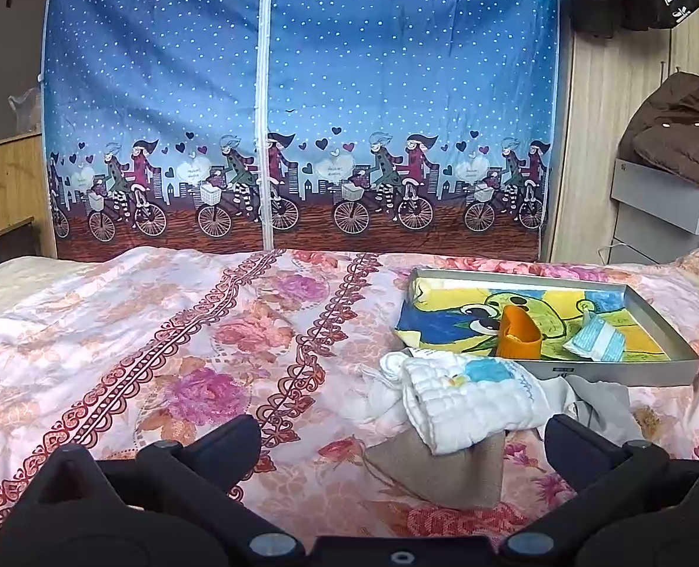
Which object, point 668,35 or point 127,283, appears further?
point 668,35

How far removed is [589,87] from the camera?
3.616 feet

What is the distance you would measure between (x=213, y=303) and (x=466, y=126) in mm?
880

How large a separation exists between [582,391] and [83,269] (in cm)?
84.9

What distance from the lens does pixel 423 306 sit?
2.029 feet

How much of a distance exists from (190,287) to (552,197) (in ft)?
3.558

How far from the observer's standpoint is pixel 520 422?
0.332 metres

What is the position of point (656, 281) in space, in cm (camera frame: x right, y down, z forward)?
(55.7, -1.3, 66.4)

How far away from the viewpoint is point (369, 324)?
22.11 inches

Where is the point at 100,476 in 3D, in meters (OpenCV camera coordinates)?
(-0.054, 0.039, 0.075)

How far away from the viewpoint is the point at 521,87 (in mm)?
1108

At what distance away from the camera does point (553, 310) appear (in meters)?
0.600

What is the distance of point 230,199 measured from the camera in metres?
1.182

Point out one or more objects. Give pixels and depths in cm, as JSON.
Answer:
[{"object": "tan pouch", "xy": [444, 470], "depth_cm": 32.1}, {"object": "bed", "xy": [103, 329], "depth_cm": 53.1}]

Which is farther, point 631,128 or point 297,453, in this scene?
point 631,128

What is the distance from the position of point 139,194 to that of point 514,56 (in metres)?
1.138

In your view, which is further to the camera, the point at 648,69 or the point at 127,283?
the point at 648,69

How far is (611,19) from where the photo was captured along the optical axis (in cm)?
91.8
